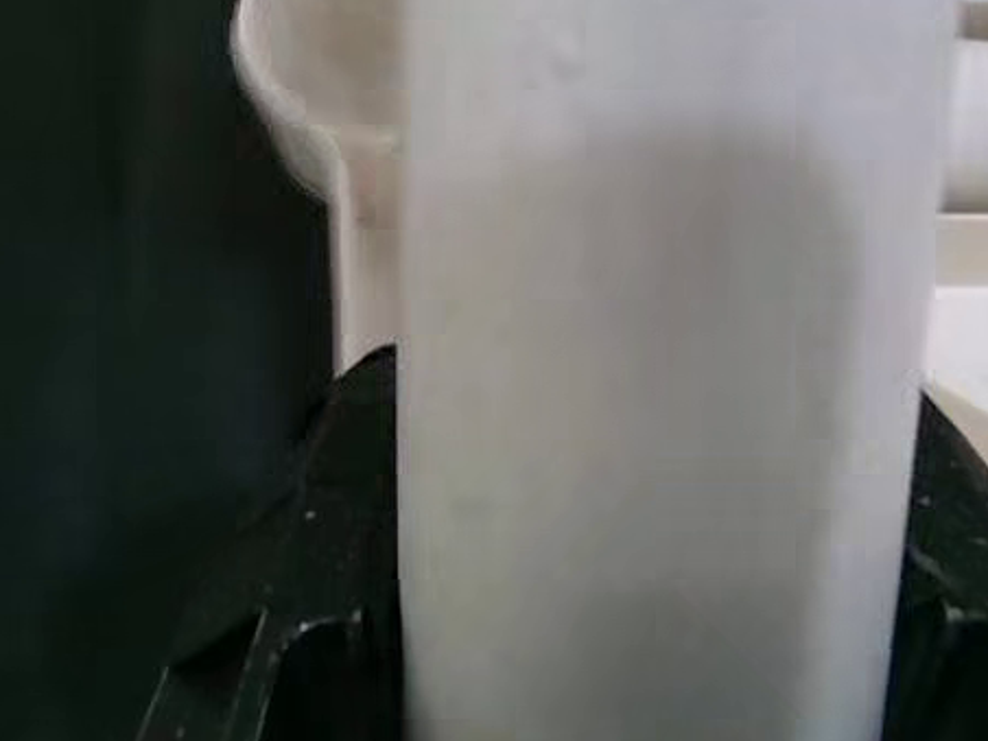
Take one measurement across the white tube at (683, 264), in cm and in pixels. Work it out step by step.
True size ≈ 3.6 cm
Opposite edges: (403, 264), (932, 264)
Apparent size = 932 - 403 = 529 px
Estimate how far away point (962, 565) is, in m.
0.063
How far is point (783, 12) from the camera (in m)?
0.052
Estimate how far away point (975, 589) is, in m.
0.061
